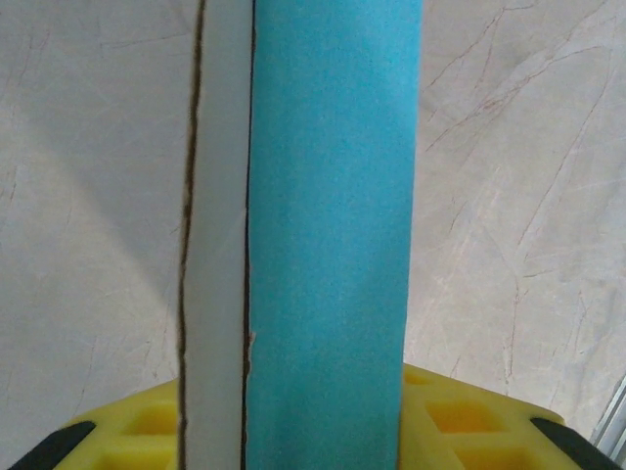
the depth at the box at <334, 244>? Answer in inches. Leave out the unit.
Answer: 2.3
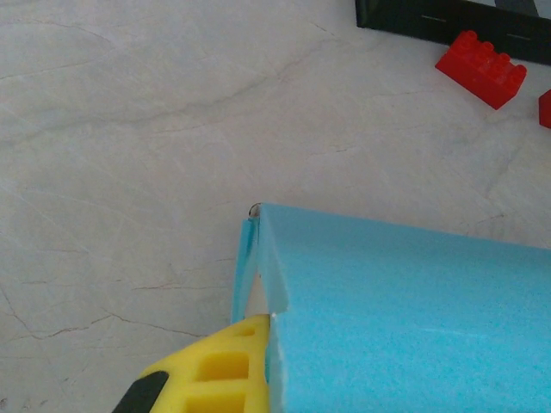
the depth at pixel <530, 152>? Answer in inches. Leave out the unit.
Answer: 10.6
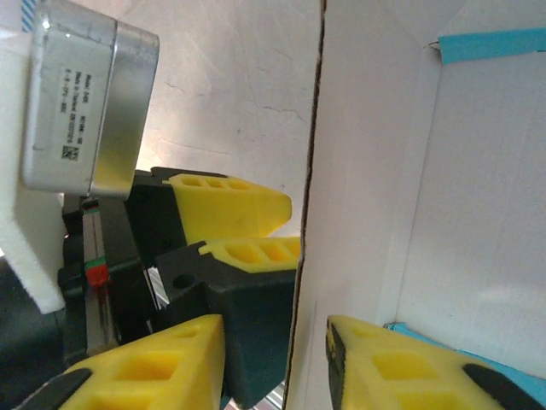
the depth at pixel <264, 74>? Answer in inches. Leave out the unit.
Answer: 10.3
